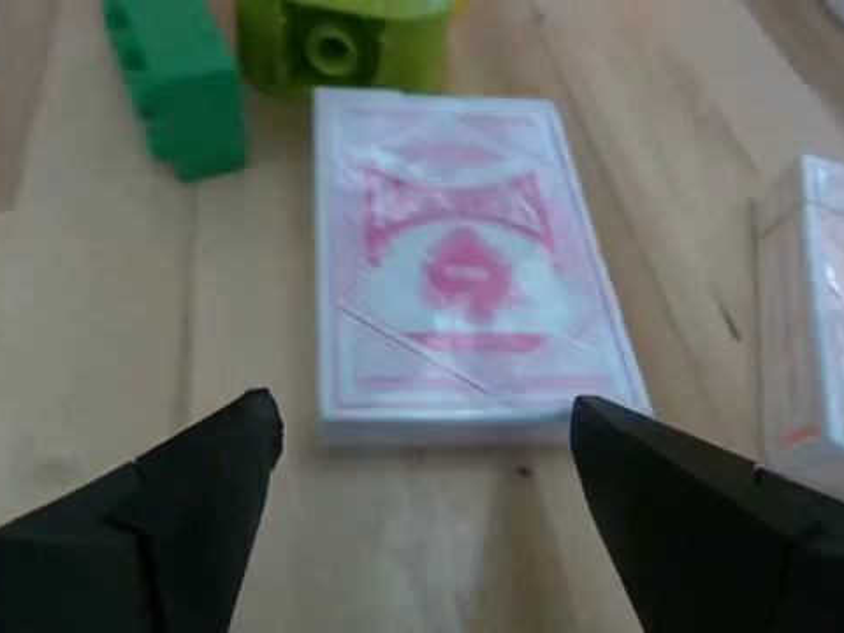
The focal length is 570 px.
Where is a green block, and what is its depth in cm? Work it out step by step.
Pixel: (176, 80)
Edge pixels: (132, 97), (236, 64)
Span in the image = √((236 − 132)² + (97 − 64)²) = 109 px
Actual span ≈ 2.5 cm
Distance = focal length × actual span ÷ span in the image = 570 × 2.5 ÷ 109 = 13.1 cm
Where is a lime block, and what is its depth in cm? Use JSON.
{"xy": [343, 36], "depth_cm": 15.5}
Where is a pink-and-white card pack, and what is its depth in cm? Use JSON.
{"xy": [459, 264], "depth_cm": 12.5}
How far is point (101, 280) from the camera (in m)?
0.13
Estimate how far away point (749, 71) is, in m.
0.21
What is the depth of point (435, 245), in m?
0.13
